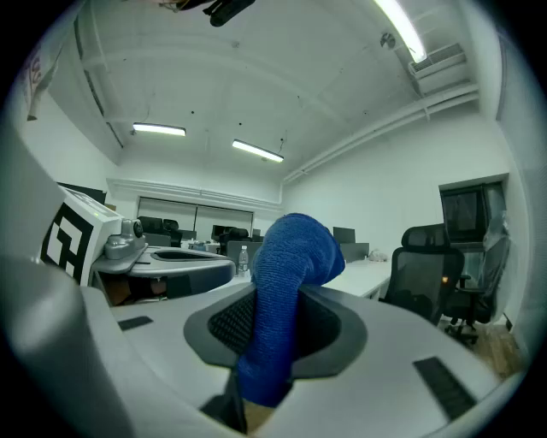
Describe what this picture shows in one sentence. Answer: A gripper with dark jaws holds a piece of blue fabric in a white-walled office lit by long ceiling lights.
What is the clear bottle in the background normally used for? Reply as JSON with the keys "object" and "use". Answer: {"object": "bottle", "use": "holding drinks"}
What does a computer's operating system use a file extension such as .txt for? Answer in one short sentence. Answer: It helps the system tell what type of file it is and which program should open it.
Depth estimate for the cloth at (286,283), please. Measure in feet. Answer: 0.3 ft.
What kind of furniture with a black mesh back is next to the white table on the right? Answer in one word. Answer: Chair
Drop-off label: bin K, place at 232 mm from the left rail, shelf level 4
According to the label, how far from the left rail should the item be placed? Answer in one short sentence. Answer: It should be placed 232 mm from the left rail.
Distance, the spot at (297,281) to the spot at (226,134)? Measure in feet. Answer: 11.6 ft.
